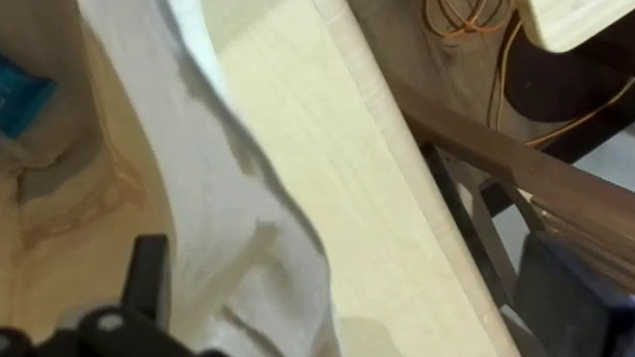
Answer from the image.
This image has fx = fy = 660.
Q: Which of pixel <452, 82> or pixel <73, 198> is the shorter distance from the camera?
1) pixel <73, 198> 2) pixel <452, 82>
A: 1
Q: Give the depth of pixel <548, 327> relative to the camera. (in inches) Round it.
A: 6 inches
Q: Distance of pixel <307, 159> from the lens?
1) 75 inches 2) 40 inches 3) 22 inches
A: 3
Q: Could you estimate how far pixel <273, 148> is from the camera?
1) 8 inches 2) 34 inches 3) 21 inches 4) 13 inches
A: 3
